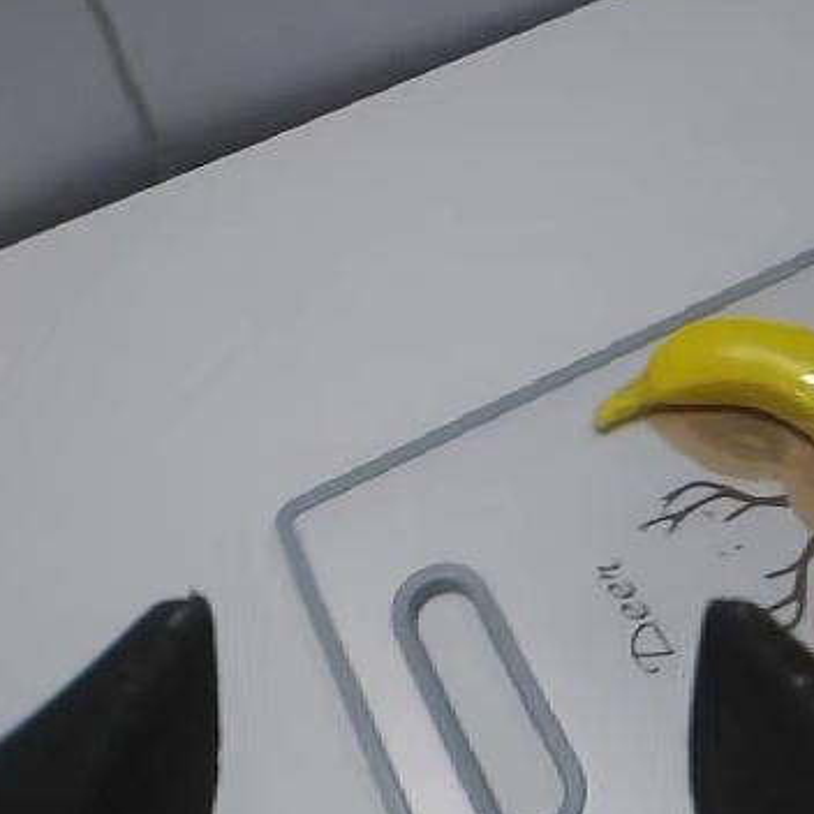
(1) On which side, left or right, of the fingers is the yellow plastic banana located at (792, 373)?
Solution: Right.
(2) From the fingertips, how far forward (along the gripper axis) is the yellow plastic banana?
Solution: Approx. 313 mm.
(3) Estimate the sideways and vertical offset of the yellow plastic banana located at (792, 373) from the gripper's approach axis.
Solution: Right: 136 mm, then down: 77 mm.
